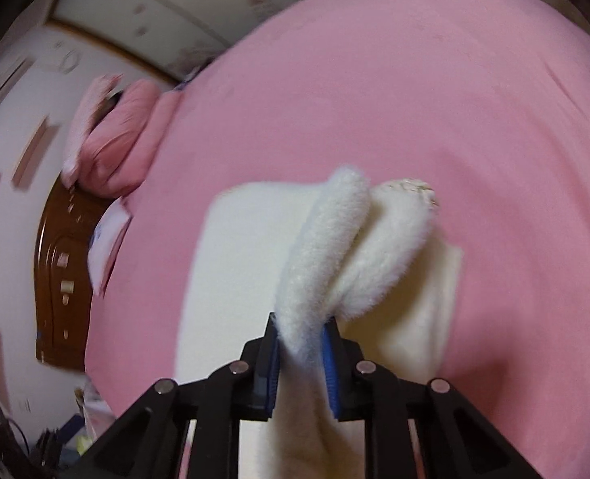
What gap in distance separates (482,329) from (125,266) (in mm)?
984

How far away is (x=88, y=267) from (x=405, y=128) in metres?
1.583

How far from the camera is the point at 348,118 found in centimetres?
30.1

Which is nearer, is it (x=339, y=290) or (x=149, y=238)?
(x=339, y=290)

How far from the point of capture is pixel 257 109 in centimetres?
47.8

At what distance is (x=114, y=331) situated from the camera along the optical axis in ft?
2.244

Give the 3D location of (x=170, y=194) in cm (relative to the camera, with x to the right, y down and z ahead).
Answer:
(-35.3, -13.2, 63.4)

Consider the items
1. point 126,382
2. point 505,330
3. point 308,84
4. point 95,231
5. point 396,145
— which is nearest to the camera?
point 505,330

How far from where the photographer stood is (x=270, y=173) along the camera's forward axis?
0.361 m

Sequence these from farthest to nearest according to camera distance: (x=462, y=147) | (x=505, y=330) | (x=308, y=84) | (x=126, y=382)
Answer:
(x=126, y=382) → (x=308, y=84) → (x=462, y=147) → (x=505, y=330)

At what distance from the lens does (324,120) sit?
329 mm

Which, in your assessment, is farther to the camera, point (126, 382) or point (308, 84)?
point (126, 382)

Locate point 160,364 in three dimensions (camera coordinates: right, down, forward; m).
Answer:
(-0.284, 0.257, 0.414)

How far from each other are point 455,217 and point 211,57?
2.149 m

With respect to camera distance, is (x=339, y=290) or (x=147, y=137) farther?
(x=147, y=137)

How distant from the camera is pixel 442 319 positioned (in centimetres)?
15.8

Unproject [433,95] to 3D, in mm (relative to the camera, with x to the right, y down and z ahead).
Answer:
(164, -177, 226)

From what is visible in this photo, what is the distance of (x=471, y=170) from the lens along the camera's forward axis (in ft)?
0.588

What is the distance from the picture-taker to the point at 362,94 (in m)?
0.299

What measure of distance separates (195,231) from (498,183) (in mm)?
479

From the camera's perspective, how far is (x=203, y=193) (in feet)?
1.598

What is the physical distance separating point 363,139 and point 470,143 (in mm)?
128

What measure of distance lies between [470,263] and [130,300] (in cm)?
81.5
